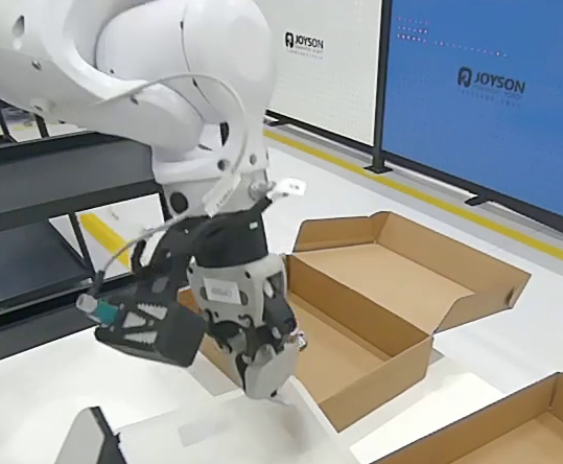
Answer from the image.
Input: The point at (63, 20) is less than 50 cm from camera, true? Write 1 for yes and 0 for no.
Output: 1
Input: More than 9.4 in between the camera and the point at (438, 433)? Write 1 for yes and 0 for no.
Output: 1
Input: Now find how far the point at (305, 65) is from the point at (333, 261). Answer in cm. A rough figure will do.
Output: Around 258 cm.
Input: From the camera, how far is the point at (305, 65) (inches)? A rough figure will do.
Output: 127 in, roughly.
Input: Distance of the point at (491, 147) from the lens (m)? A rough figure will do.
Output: 2.32 m or so.
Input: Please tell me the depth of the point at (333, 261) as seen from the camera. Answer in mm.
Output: Maybe 850 mm.
